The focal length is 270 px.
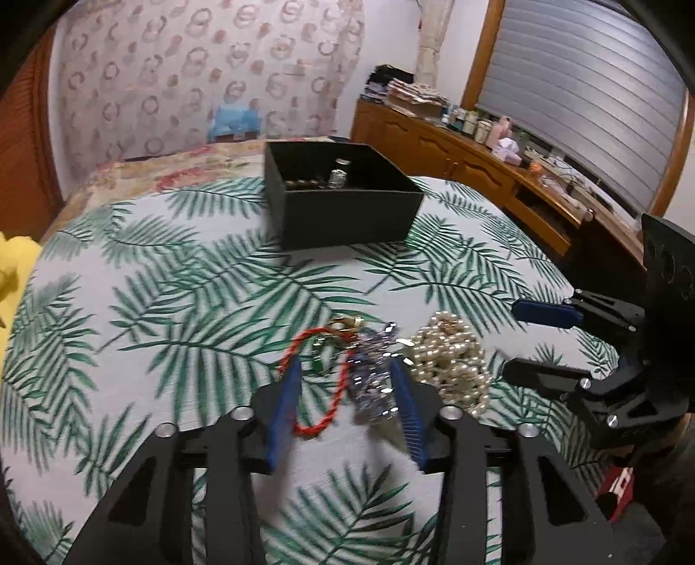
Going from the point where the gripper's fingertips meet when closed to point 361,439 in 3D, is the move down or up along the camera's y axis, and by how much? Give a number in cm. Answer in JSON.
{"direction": "down", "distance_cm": 4.4}

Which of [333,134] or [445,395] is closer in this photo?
[445,395]

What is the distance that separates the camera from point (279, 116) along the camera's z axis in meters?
1.629

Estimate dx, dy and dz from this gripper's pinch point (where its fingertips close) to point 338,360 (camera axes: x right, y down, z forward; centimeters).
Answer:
(-0.5, 0.5, 3.3)

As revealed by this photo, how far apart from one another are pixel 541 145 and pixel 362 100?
1.403m

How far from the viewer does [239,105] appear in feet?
4.735

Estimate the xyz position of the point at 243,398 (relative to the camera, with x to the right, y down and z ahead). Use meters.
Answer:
(-0.058, 0.057, 0.134)

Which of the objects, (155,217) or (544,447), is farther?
(155,217)

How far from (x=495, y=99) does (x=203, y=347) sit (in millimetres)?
2074

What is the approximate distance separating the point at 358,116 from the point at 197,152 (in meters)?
1.413

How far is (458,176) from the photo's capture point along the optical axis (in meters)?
1.262

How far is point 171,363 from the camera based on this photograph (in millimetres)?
135

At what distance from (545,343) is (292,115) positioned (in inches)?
83.16

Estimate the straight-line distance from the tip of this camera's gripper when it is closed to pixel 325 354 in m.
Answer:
0.037

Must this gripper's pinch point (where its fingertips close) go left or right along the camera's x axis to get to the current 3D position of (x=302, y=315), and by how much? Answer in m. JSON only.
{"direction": "left", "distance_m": 0.030}

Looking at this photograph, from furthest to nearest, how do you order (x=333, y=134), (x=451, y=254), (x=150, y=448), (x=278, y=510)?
(x=333, y=134), (x=451, y=254), (x=278, y=510), (x=150, y=448)

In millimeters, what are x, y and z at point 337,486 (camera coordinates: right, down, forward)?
(-5, 98, 113)

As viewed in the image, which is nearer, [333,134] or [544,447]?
[544,447]

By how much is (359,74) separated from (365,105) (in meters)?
0.301

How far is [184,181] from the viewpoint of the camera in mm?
826

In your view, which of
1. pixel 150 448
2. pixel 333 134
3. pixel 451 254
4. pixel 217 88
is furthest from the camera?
pixel 333 134

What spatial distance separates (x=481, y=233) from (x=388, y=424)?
286 millimetres

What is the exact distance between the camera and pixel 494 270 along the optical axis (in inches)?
10.67

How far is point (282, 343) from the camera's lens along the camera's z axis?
164mm

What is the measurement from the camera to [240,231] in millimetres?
226

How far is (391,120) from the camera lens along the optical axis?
1571 mm

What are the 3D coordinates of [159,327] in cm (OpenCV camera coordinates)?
(-12.7, 2.1, 14.8)
